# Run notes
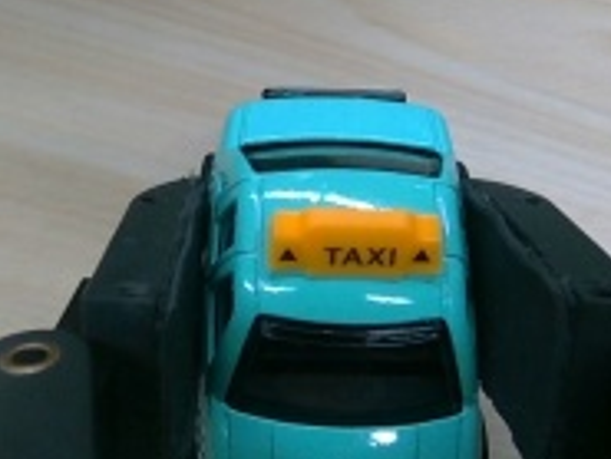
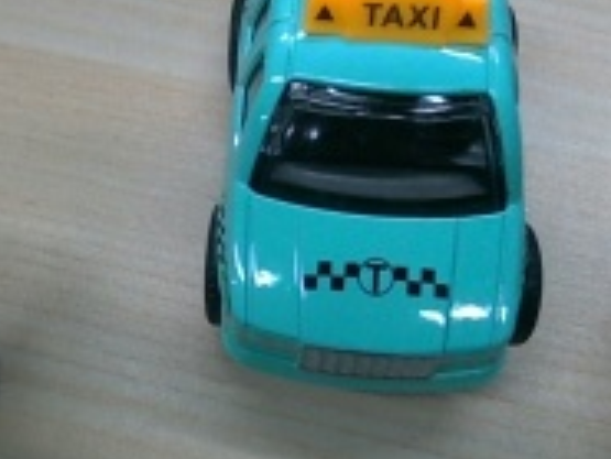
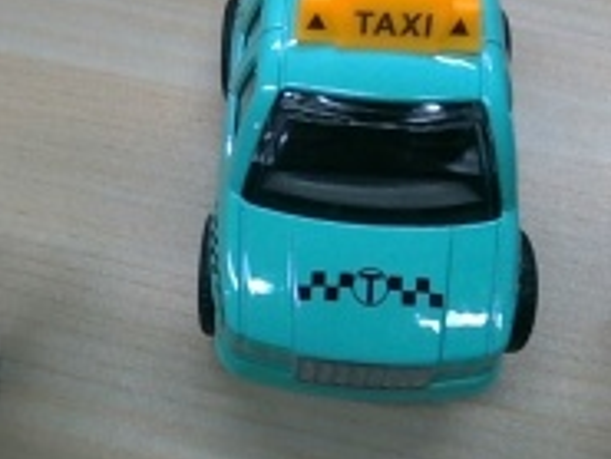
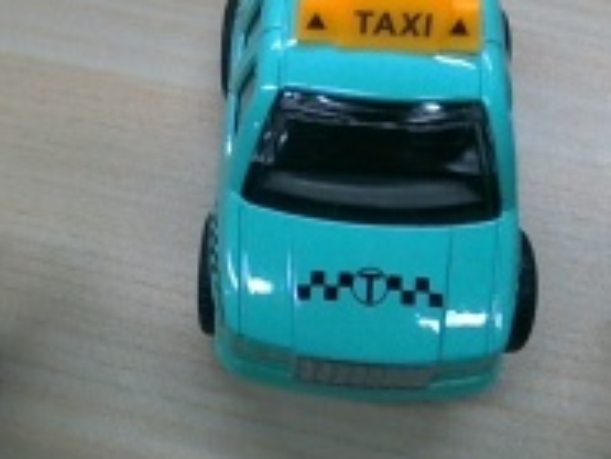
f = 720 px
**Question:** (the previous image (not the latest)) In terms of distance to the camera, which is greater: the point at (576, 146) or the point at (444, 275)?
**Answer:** point at (576, 146)

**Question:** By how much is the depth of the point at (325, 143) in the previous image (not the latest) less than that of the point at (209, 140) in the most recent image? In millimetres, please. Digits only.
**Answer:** 34

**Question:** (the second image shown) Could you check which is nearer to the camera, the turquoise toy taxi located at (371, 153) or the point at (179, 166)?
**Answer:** turquoise toy taxi located at (371, 153)

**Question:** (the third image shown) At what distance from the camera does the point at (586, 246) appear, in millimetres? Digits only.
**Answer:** 109

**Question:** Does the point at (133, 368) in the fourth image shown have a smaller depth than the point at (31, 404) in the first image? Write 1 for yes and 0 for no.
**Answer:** 0

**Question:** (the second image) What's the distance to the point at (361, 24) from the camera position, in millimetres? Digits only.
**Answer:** 79

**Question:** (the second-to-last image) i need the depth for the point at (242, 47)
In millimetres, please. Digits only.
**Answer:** 81

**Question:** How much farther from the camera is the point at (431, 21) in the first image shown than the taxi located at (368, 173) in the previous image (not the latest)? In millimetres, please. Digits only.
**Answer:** 84

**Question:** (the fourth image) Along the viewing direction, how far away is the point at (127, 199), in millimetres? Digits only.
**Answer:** 109

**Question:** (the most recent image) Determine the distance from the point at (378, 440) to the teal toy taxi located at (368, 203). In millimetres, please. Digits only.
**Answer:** 34

